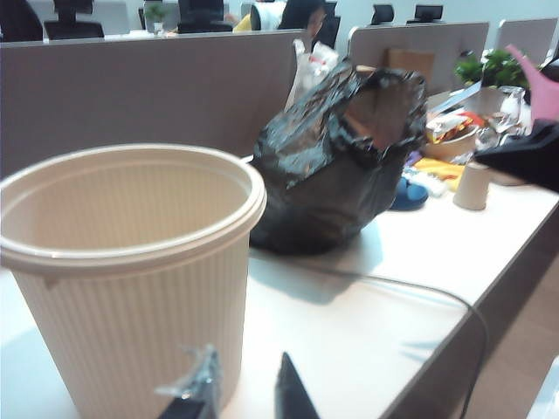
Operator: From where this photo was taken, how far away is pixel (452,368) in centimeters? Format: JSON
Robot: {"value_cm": 144.1}
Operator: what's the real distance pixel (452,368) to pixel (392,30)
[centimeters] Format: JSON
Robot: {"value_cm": 124.2}
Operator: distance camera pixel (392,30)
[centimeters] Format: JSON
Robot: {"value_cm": 143.3}
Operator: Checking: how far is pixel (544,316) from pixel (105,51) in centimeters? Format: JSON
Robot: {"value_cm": 190.2}
